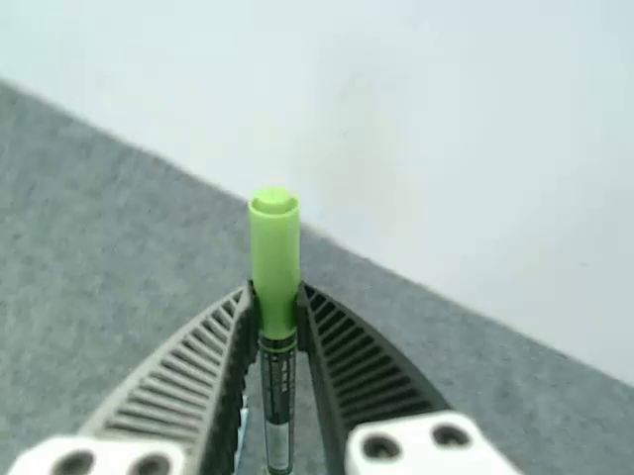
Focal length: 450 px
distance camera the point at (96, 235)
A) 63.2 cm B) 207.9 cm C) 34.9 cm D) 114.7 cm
C
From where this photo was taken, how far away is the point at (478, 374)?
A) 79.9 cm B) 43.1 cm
B
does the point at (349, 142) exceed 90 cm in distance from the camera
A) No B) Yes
A
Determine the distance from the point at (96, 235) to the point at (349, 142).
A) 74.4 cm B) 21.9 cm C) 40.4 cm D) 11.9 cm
B
